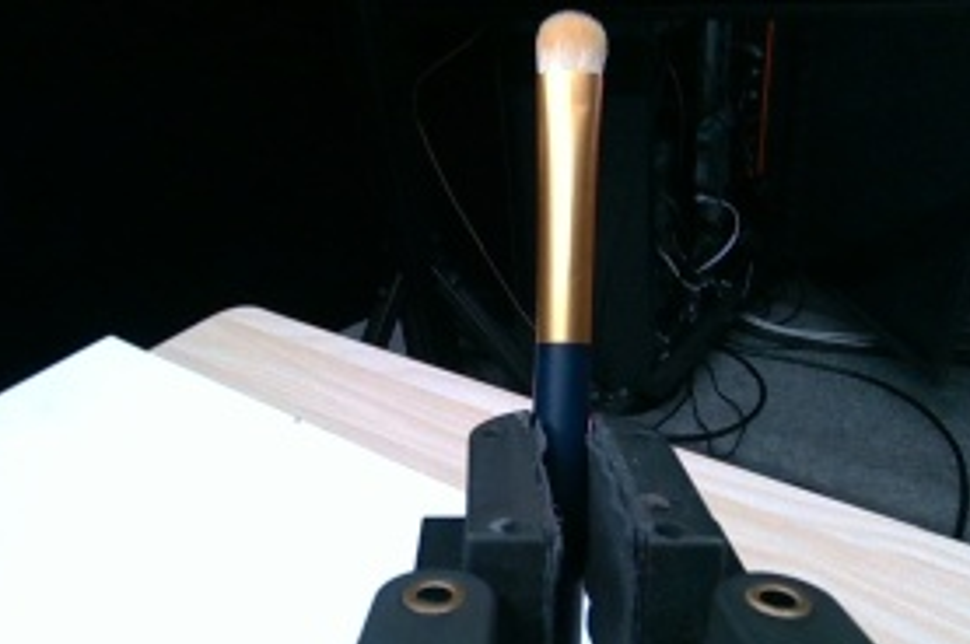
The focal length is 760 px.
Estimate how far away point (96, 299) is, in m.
0.888
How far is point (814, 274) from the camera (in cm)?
153.8
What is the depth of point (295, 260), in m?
1.133
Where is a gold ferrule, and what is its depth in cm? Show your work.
Location: (565, 89)
Endpoints: (569, 71), (569, 341)
Size in pixels = 341 − 71 = 270 px
Physical size ≈ 2.9 cm
Depth = focal length × physical size ÷ size in pixels = 760 × 2.9 ÷ 270 = 8.2 cm
